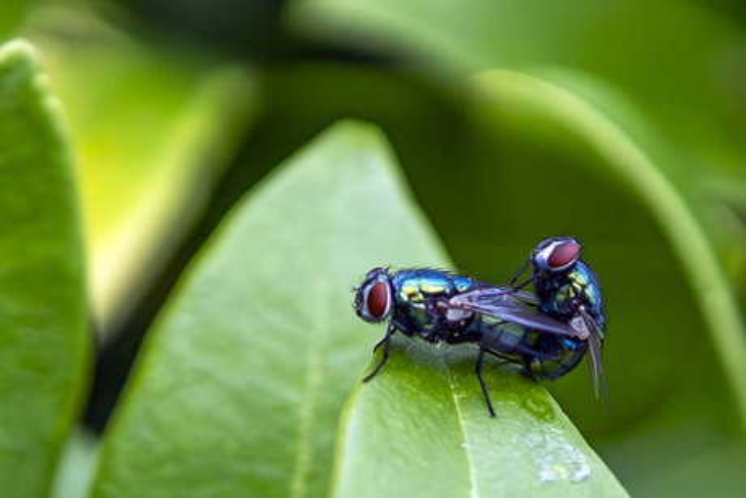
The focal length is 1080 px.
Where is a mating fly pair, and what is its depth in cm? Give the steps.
Location: (498, 312)
Edges: (355, 302), (602, 318)
Span in the image = √((602 - 355)² + (318 - 302)²) = 248 px
Actual span ≈ 1.3 cm
Depth = focal length × actual span / span in the image = 1080 × 1.3 / 248 = 5.7 cm
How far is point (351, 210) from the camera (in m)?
0.07
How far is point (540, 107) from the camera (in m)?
0.08
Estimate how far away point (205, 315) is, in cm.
6.0
